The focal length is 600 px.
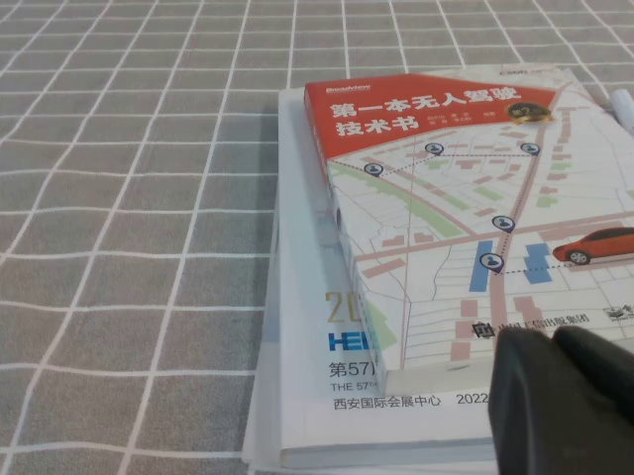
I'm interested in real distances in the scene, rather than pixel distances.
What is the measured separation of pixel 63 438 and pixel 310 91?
0.790ft

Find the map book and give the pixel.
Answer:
(445,198)

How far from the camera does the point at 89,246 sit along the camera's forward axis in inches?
12.69

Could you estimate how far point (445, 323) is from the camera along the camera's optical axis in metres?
0.235

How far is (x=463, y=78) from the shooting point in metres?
0.396

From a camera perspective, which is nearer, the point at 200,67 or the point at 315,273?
the point at 315,273

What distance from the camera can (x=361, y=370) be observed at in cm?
23.5

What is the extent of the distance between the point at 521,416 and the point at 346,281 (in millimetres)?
177

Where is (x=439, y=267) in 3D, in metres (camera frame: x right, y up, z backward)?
(0.056, -0.010, -0.262)

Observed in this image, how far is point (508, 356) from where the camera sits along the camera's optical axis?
107 millimetres

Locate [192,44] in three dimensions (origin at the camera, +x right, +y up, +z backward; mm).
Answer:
(-99, 170, -507)

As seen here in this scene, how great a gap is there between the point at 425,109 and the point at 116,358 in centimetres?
22.8

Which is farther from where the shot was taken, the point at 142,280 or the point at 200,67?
the point at 200,67

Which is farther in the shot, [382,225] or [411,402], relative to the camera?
[382,225]

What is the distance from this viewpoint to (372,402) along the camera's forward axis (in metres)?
0.224

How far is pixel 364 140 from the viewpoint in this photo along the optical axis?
34.0 cm

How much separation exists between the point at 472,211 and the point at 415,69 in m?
0.206

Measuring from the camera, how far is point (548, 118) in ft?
1.176
